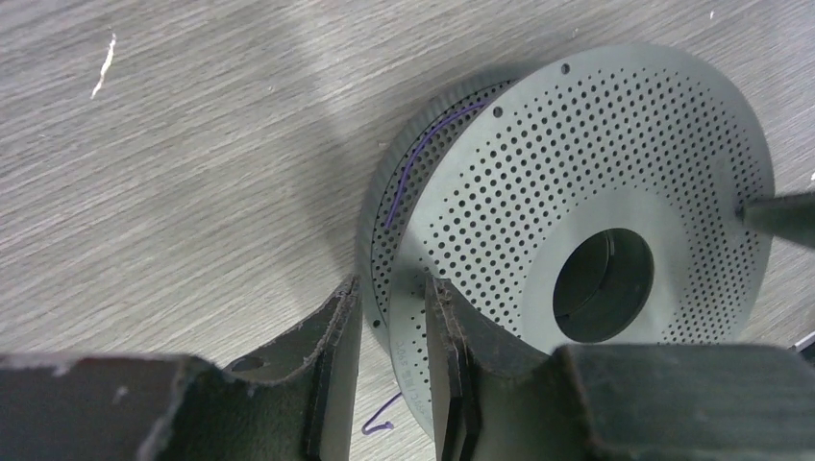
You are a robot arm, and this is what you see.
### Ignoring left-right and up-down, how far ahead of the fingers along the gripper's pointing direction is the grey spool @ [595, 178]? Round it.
0.04 meters along the approach axis.

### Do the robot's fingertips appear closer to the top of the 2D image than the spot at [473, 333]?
Yes.

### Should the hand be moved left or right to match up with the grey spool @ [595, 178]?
Hmm, right.

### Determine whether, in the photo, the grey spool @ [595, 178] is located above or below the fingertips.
The grey spool @ [595, 178] appears above the fingertips in the photo.

